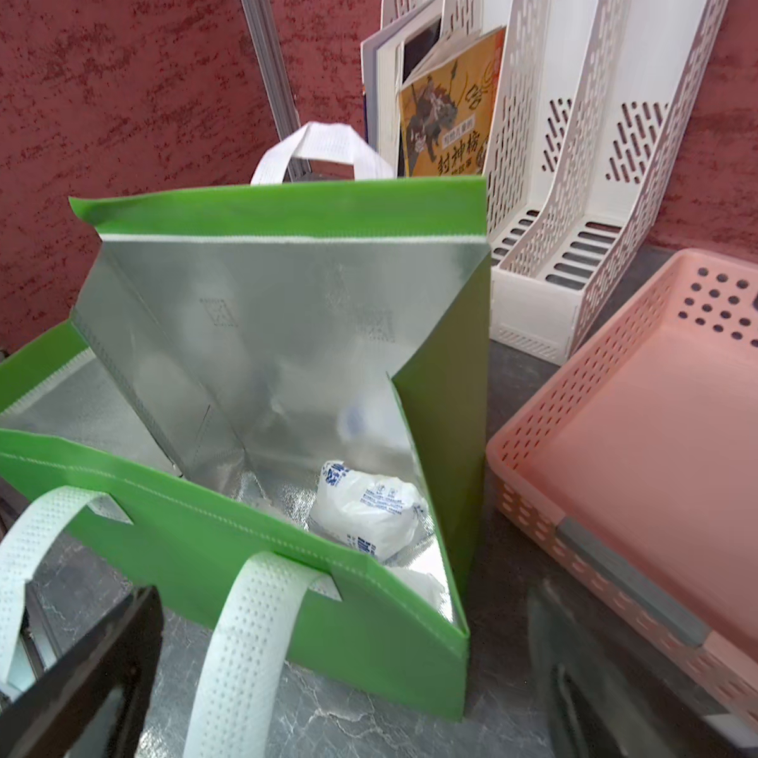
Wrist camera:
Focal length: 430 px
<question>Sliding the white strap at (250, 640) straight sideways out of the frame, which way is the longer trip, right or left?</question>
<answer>right</answer>
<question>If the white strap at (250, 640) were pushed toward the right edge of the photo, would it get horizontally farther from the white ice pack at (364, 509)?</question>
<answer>no</answer>
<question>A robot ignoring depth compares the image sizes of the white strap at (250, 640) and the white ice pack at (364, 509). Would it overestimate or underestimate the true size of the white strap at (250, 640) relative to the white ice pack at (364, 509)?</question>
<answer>overestimate</answer>
